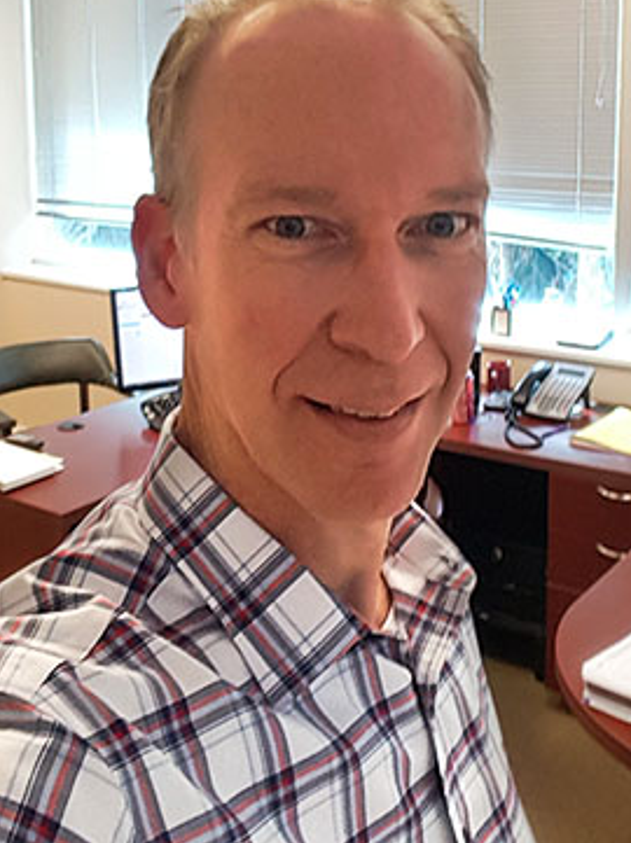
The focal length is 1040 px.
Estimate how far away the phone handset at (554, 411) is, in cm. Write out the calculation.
Edge pixels: (508, 405), (591, 405)
Actual size: about 25.2 cm
Size in pixels = 591 - 508 = 83 px
Distance = focal length * actual size / size in pixels = 1040 * 25.2 / 83 = 315.8 cm
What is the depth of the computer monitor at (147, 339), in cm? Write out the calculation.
Edge pixels: (134, 286), (134, 391)
Actual size: about 32.2 cm
Size in pixels = 391 - 286 = 105 px
Distance = focal length * actual size / size in pixels = 1040 * 32.2 / 105 = 318.9 cm
